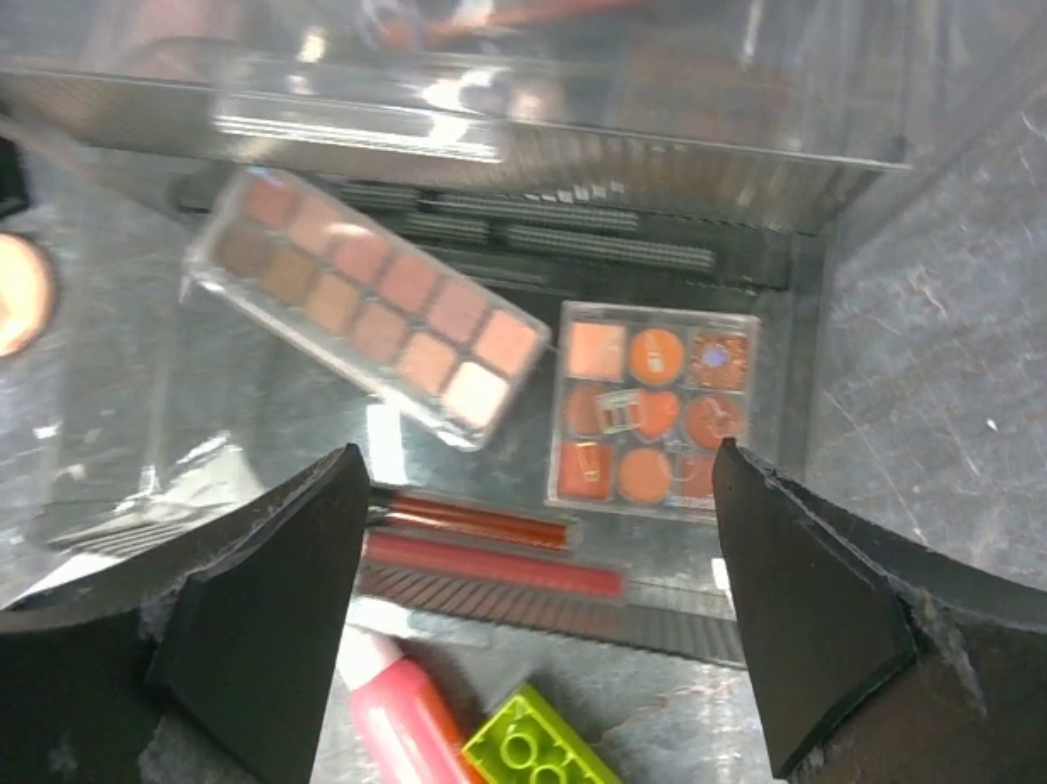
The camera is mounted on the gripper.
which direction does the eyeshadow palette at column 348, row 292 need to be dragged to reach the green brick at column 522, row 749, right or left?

right

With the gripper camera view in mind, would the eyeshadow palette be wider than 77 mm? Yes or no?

no

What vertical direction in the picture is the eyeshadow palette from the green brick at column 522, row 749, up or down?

up

